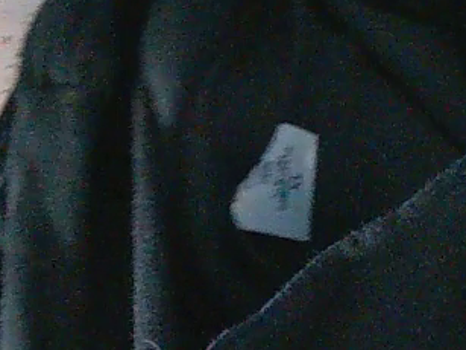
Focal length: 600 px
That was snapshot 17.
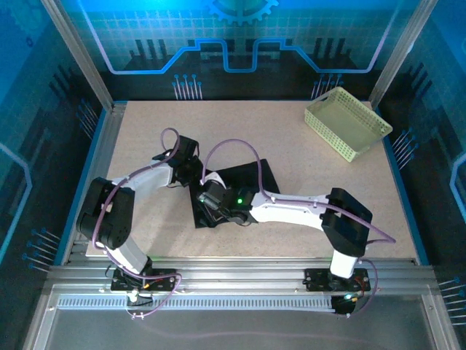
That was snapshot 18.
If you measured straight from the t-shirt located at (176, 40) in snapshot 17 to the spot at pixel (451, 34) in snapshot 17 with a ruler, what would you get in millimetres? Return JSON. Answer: {"estimate_mm": 90}
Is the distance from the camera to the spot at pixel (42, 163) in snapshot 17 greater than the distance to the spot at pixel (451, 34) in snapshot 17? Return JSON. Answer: {"estimate": false}
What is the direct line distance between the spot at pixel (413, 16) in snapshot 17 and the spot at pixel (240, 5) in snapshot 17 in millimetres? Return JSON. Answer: {"estimate_mm": 58}
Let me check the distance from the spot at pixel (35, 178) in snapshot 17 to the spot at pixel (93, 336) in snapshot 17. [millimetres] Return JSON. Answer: {"estimate_mm": 46}
